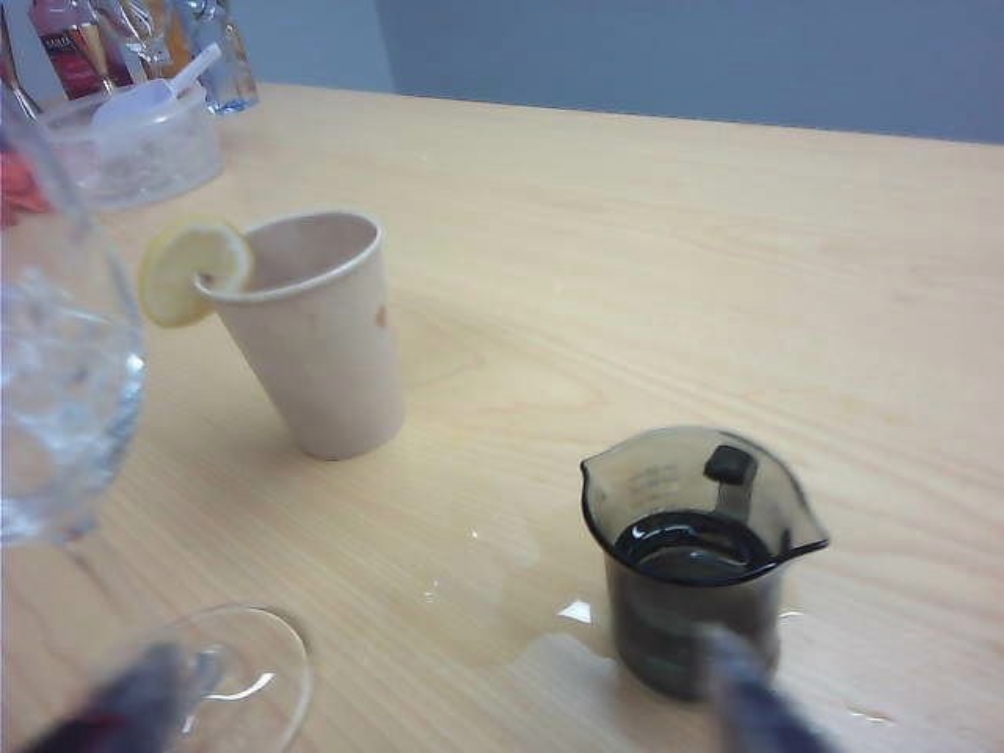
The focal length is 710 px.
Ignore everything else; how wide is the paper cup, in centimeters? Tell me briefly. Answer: Maybe 6.3 centimetres.
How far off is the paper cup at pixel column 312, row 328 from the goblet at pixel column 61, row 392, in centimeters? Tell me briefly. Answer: 13.3 centimetres
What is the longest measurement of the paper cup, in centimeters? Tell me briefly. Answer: close to 10.8 centimetres
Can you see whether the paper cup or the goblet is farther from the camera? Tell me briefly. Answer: It would be the paper cup.
